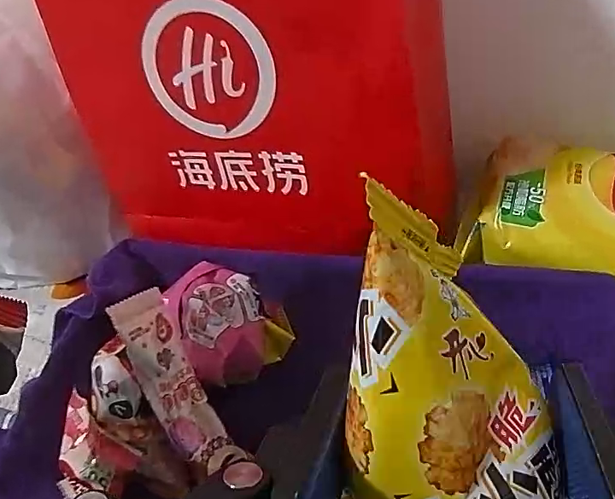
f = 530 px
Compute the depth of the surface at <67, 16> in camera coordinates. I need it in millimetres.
approx. 264 mm

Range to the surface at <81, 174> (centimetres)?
approx. 37.0 cm

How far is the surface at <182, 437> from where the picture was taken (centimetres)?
approx. 22.0 cm

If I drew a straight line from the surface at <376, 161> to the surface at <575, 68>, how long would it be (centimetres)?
approx. 16.7 cm

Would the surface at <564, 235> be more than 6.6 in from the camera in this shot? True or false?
true

